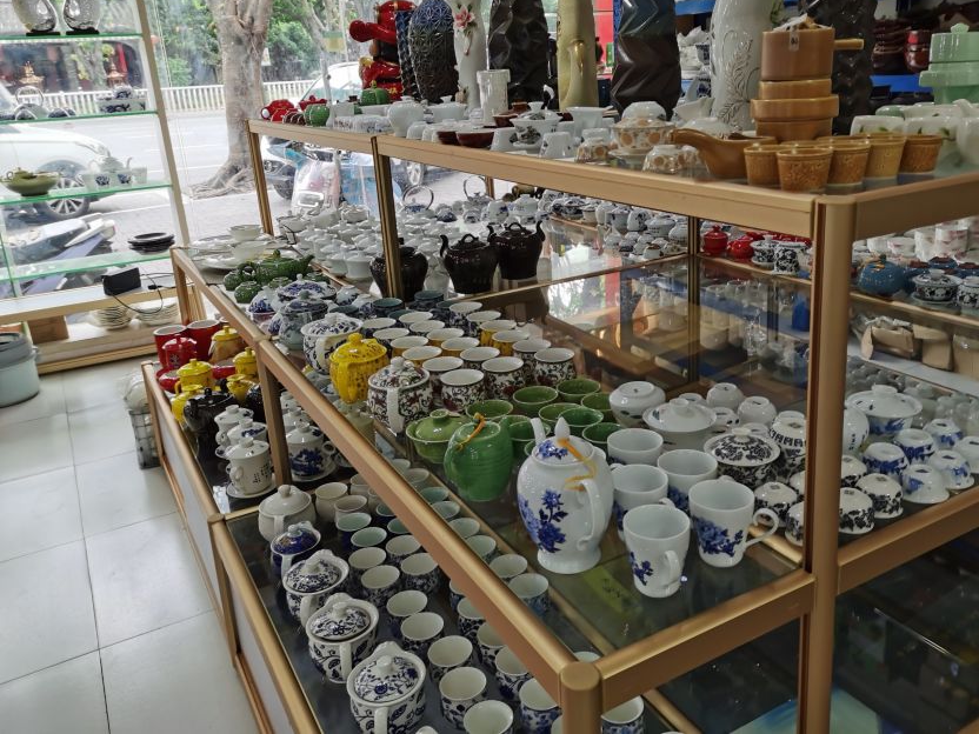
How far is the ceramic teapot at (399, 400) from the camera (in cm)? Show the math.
Edge pixels: (372, 416), (428, 373)
Real span ~ 11.5 cm
Span in the image = sqrt((428 - 372)**2 + (416 - 373)**2) = 71 px
Focal length ~ 860 px
Depth = focal length * real span / span in the image = 860 * 11.5 / 71 = 139.3 cm
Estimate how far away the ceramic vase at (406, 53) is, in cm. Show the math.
Edge pixels: (404, 9), (410, 96)
Real span ~ 31.7 cm
Span in the image = sqrt((410 - 404)**2 + (96 - 9)**2) = 87 px
Depth = focal length * real span / span in the image = 860 * 31.7 / 87 = 313.4 cm
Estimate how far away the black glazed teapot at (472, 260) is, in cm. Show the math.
Edge pixels: (469, 233), (469, 295)
Real span ~ 15.7 cm
Span in the image = 295 - 233 = 62 px
Depth = focal length * real span / span in the image = 860 * 15.7 / 62 = 217.8 cm
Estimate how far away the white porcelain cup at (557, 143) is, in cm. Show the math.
Edge pixels: (541, 145), (575, 145)
Real span ~ 5.7 cm
Span in the image = 575 - 541 = 34 px
Depth = focal length * real span / span in the image = 860 * 5.7 / 34 = 144.2 cm
